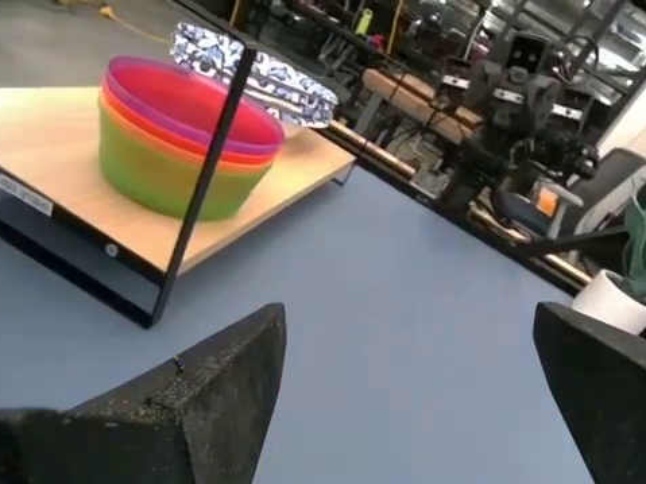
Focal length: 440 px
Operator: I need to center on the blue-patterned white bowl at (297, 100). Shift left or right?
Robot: Left, as far as I can tell.
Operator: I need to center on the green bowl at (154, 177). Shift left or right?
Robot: Left, as far as I can tell.
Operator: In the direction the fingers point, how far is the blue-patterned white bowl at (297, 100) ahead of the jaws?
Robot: 40.8 centimeters forward.
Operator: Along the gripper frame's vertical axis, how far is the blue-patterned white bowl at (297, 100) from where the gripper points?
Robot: It's 4.4 centimeters up.
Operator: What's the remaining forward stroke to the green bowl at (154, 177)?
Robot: Estimated 18.3 centimeters.
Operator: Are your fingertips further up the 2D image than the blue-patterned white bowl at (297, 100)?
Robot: No.
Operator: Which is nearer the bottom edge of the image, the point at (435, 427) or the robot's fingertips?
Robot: The point at (435, 427) is closer to the bottom edge than the robot's fingertips.
